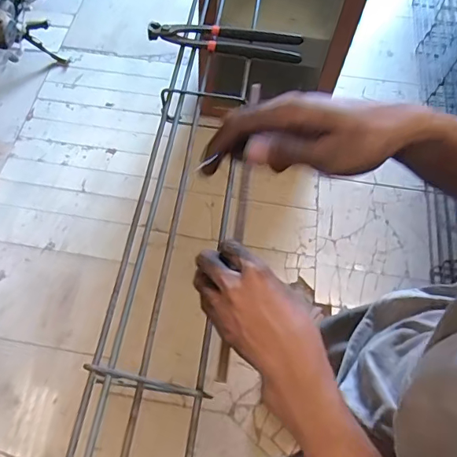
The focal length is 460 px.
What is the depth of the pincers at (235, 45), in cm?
64.9
